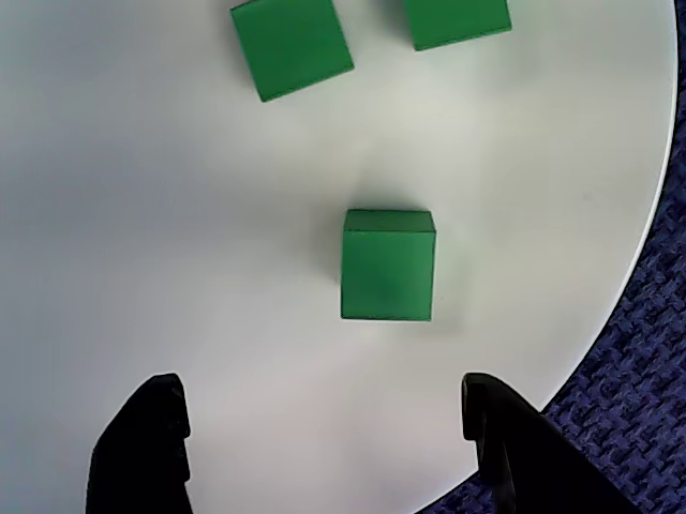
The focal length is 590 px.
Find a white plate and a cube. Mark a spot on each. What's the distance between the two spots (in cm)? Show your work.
White plate: pixel (175, 203), depth ≈ 14.0 cm
Cube: pixel (389, 245), depth ≈ 12.8 cm
Gap in the image plane ≈ 5.5 cm
Depth gap = 14.0 - 12.8 = 1.2 cm
Straight-line distance = √(gap in the image plane² + depth gap²) = √(5.5² + 1.2²) = 5.6 cm
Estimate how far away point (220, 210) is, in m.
0.142
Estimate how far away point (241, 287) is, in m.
0.146
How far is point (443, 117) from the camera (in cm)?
14.2
